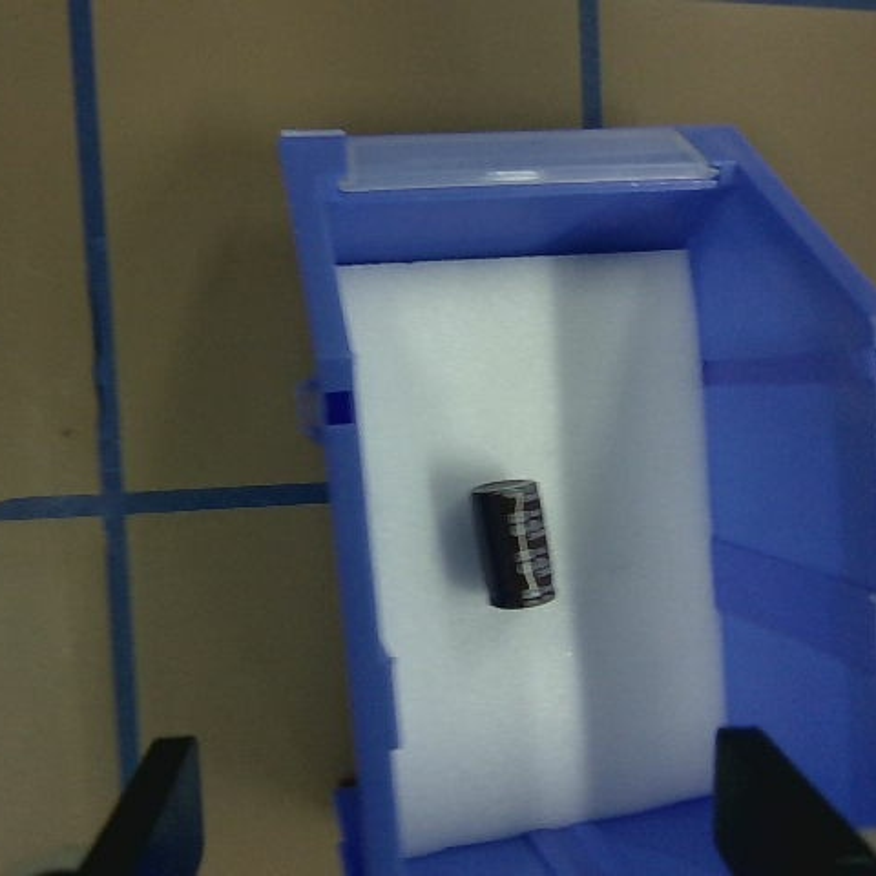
gripper-frame offset to the capacitor? Report lengths in metres. Leave out the unit. Positive means left and down and forward. -0.040, -0.008, 0.215
